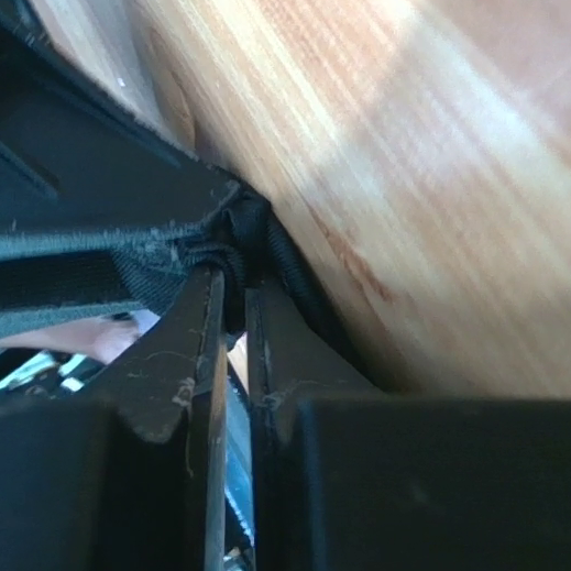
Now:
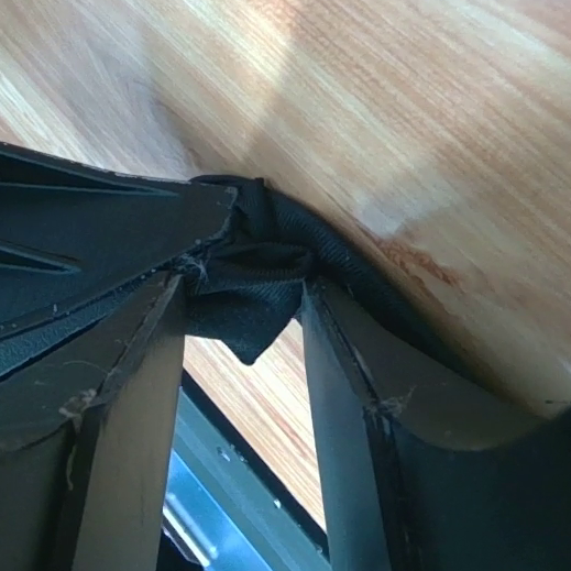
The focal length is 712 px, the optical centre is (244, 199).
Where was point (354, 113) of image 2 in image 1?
[304, 93]
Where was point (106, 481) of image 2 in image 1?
on the gripper
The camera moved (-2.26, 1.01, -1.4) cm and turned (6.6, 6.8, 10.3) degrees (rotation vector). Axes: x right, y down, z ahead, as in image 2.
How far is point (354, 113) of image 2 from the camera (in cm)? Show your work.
Match in image 1: (304, 93)
Lens distortion: small
Without the rotation = (304, 93) rotated by (-6.6, -6.8, -10.3) degrees = (207, 174)
Parallax in x = 207 − 354 = -147 px
Pixels from centre = 207 − 244 = -37 px
Depth = (focal length × move right − pixels from centre × move ahead) / parallax = (712 × (-2.26) − (-37) × (-1.4)) / (-147) = (-1609.12 − 51.8) / (-147) = -1660.92 / (-147) = 11.3 cm
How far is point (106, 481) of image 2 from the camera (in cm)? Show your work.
Match in image 1: it moves with the camera, so can't triangulate
Depth ≈ 6.6 cm
